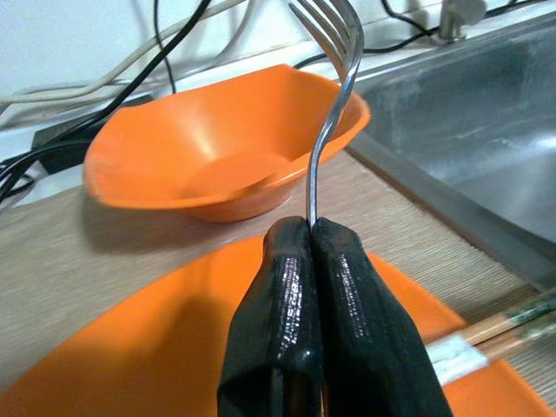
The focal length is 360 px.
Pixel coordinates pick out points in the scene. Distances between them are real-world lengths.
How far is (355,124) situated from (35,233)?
0.845 feet

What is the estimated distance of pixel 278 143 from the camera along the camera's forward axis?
0.994ft

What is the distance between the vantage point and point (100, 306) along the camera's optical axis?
198 millimetres

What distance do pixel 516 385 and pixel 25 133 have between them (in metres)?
0.47

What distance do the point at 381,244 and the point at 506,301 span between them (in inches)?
2.58

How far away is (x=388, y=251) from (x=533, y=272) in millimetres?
68

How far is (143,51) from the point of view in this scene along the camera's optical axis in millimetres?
373

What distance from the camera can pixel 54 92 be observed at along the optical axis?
37.0 cm

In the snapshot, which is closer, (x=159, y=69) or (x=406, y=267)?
(x=406, y=267)

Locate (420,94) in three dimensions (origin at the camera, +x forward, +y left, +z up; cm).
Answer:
(44.8, -17.6, 14.7)

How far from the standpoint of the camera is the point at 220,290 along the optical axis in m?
0.18

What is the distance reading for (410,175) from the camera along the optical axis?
0.26 m

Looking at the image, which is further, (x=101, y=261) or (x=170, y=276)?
(x=101, y=261)

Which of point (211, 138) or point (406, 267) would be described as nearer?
point (406, 267)

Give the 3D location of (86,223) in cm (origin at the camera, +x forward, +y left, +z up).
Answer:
(27.2, 15.3, -1.1)

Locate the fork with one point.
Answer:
[337,104]

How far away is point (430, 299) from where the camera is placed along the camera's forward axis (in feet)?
0.50

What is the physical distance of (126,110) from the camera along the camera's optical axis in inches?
11.24
